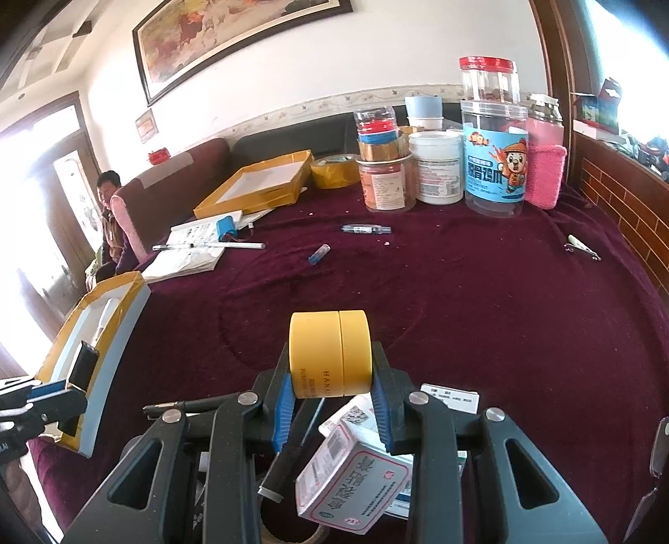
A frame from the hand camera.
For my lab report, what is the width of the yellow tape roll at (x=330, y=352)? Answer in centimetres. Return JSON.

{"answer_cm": 3.3}

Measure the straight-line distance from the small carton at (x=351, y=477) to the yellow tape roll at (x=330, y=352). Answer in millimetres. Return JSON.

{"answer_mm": 54}

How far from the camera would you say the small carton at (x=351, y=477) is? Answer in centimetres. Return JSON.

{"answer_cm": 8.0}

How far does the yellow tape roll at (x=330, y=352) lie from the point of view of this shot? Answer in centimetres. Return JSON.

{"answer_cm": 9.6}

